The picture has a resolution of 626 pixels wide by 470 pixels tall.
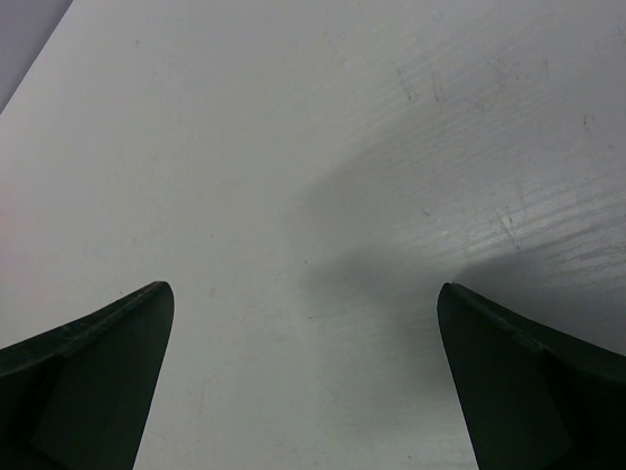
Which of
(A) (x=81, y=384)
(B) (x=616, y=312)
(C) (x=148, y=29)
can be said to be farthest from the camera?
(C) (x=148, y=29)

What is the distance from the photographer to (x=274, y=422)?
205 mm

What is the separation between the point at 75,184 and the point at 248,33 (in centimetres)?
20.9

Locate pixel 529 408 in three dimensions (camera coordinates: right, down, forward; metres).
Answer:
(0.042, 0.034, 0.087)

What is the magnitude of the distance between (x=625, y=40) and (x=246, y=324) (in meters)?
0.180

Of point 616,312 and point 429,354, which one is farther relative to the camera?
point 429,354

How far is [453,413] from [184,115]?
201mm

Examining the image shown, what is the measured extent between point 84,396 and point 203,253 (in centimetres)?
14.8

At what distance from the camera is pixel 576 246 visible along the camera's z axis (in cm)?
12.8

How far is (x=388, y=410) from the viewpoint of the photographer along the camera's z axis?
16.7cm

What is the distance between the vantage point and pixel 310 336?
7.52 inches

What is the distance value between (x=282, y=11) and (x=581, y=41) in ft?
0.414

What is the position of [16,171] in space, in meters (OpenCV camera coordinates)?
(-0.292, -0.062, 0.428)

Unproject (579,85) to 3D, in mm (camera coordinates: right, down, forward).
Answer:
(76, -43, 127)

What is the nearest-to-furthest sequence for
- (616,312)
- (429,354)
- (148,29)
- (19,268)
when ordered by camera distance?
(616,312)
(429,354)
(148,29)
(19,268)

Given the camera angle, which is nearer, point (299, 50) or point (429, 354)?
point (429, 354)

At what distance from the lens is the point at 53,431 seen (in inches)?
3.19

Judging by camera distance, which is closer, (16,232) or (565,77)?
(565,77)

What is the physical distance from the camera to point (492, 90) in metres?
0.142

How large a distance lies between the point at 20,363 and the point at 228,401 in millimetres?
160

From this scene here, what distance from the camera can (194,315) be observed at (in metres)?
0.243

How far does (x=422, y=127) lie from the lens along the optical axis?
15.8cm

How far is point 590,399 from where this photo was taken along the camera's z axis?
0.069 m
